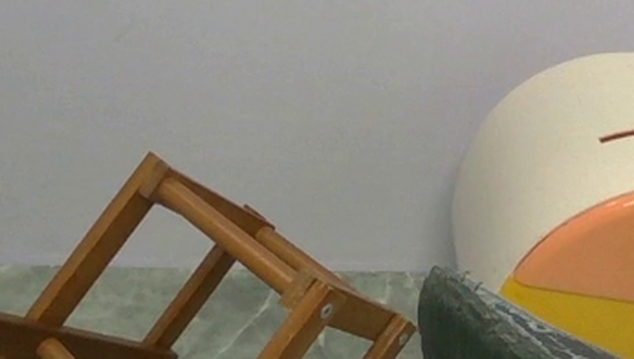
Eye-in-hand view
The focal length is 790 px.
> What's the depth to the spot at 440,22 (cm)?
60 centimeters
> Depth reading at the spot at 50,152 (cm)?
62 centimeters
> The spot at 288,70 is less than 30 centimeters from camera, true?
no
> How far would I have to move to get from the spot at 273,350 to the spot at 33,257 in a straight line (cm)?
40 centimeters
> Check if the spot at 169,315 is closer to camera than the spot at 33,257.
yes
